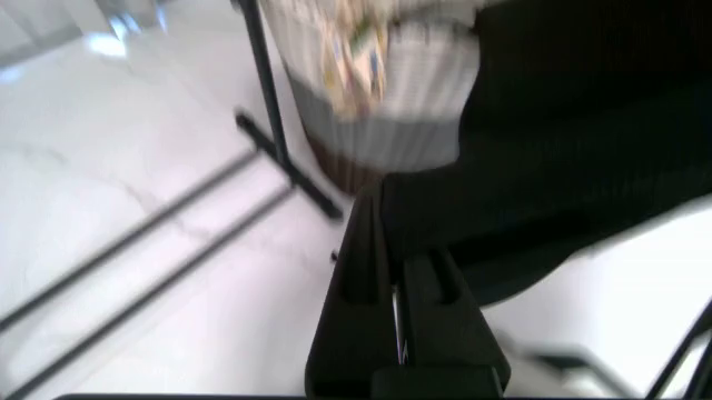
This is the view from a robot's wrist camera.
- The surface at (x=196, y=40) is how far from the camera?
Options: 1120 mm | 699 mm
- 1120 mm
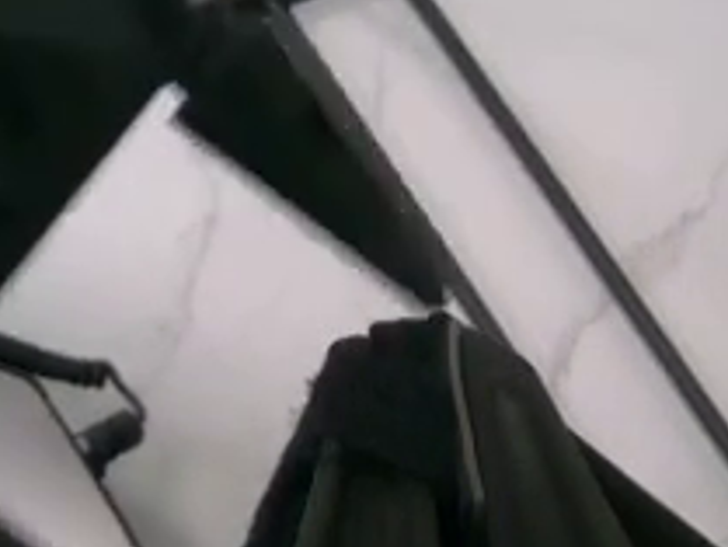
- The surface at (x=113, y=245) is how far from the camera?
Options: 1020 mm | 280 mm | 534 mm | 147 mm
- 1020 mm
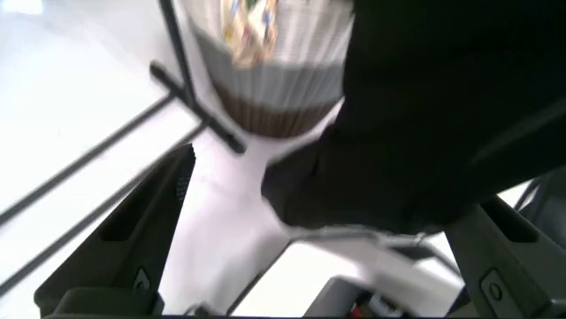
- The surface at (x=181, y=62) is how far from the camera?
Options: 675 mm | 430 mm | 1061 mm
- 675 mm
